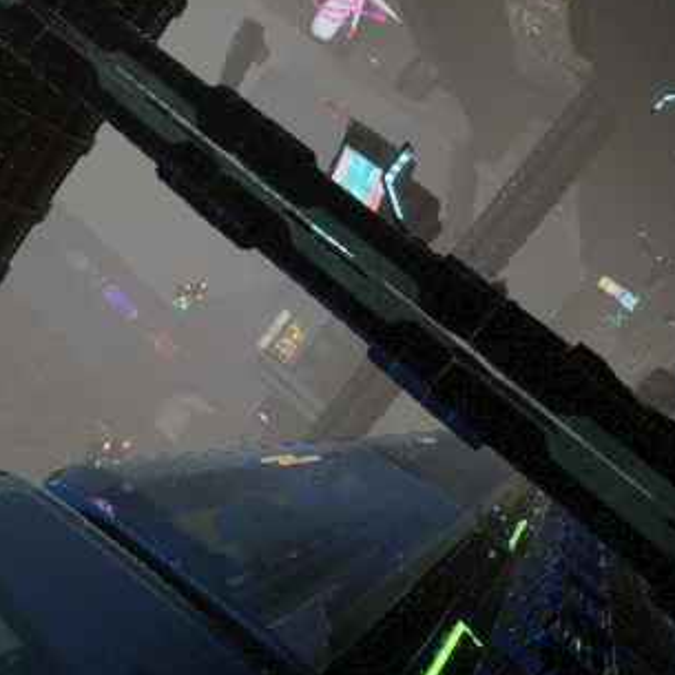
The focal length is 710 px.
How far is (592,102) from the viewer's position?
35.3 m

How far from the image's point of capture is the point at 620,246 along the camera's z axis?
2334 inches

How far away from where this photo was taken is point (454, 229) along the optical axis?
62.4 m

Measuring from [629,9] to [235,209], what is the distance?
83.1 ft

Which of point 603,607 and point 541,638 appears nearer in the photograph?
point 541,638

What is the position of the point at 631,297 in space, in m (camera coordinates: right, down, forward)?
(29.32, -3.76, 72.05)

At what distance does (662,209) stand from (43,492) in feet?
151

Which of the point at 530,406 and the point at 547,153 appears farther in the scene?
the point at 547,153

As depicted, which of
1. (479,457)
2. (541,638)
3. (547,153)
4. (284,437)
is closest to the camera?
(541,638)

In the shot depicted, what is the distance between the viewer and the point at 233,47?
4529 cm

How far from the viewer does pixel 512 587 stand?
403 inches

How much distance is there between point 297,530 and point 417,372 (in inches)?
95.5

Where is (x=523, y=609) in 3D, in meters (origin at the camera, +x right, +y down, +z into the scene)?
(1.99, 2.95, 7.59)

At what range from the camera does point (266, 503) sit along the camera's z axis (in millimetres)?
8357

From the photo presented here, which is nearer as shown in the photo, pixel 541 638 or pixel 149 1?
pixel 541 638

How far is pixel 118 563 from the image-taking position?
15.7ft

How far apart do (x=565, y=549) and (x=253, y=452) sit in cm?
6011

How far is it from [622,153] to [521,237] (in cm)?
893

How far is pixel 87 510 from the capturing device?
5453 millimetres

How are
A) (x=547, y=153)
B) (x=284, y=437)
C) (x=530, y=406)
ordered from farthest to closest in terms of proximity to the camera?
(x=284, y=437) → (x=547, y=153) → (x=530, y=406)

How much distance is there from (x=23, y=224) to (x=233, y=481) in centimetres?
545

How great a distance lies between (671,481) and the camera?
5.49 meters

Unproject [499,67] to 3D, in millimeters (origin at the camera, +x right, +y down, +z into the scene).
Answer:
(11957, -19960, 54066)
